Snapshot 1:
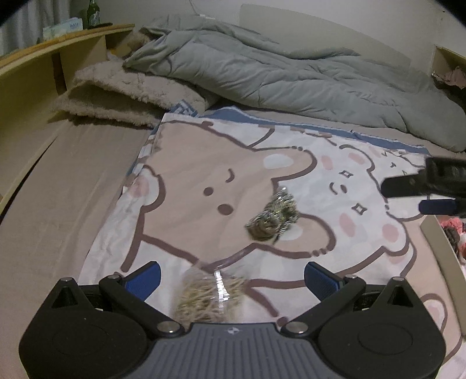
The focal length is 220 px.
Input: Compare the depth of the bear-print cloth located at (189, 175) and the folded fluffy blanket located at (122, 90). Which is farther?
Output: the folded fluffy blanket
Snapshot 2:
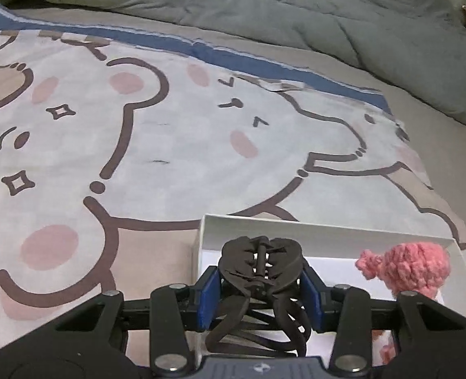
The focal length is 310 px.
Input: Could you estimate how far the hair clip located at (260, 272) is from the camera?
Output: about 5 inches
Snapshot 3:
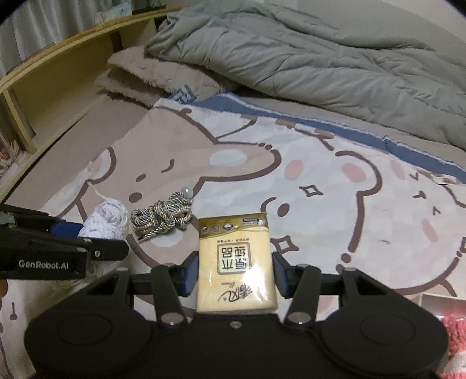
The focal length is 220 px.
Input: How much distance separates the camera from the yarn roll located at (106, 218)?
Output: about 7 inches
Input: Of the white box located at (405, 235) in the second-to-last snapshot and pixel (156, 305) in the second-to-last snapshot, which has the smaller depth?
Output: pixel (156, 305) in the second-to-last snapshot
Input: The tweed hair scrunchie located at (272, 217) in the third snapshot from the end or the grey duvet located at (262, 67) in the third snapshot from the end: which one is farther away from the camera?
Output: the grey duvet
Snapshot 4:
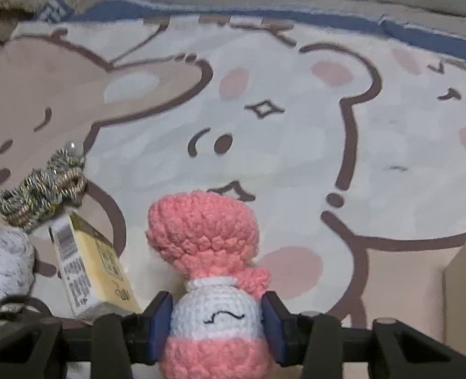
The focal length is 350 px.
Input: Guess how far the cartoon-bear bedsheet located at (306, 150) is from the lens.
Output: about 12 inches
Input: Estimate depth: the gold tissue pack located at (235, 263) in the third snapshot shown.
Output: about 5 inches
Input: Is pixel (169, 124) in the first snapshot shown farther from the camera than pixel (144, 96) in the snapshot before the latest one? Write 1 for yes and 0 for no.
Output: 0
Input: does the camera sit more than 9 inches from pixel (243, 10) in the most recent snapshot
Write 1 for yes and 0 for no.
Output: 1
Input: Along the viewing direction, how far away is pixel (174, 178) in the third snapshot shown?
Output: about 14 inches
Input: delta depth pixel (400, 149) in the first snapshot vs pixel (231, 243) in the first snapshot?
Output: about 10 inches
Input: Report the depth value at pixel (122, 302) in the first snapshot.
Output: about 3 inches
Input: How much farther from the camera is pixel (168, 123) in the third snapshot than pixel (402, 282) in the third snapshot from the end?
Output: 11 inches
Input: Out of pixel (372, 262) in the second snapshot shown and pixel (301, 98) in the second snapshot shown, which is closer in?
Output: pixel (372, 262) in the second snapshot shown
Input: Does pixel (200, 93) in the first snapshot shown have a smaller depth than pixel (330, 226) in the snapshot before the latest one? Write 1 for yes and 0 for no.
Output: 0
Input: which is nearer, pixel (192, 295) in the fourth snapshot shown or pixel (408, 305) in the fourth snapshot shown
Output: pixel (192, 295) in the fourth snapshot shown
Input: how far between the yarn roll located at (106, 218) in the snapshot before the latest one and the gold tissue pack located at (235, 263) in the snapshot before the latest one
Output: about 5 inches
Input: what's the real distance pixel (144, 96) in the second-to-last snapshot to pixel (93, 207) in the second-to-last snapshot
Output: about 17 inches
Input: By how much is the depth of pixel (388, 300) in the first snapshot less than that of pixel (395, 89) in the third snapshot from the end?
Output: 25 inches
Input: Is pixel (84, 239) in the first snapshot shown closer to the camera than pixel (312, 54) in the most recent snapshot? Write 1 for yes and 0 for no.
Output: 1
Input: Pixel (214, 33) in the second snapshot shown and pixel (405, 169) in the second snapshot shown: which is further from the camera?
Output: pixel (214, 33) in the second snapshot shown
